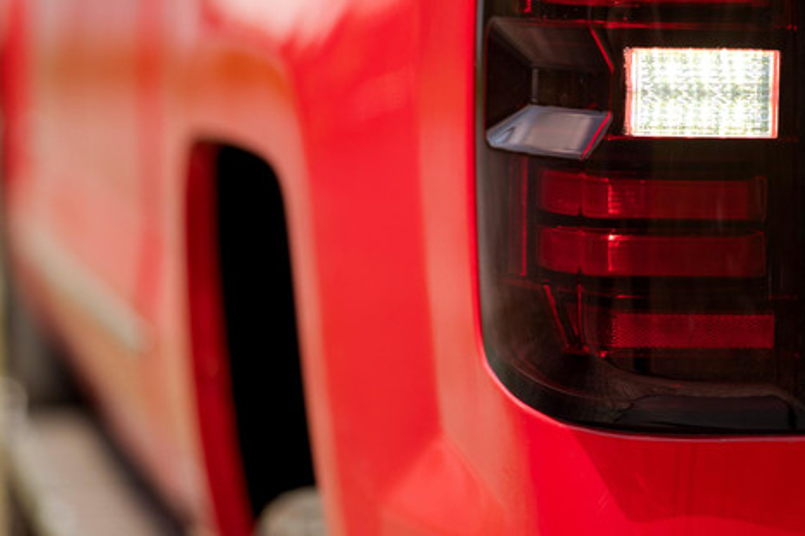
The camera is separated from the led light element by 5 ft.
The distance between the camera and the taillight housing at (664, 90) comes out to 5 ft.
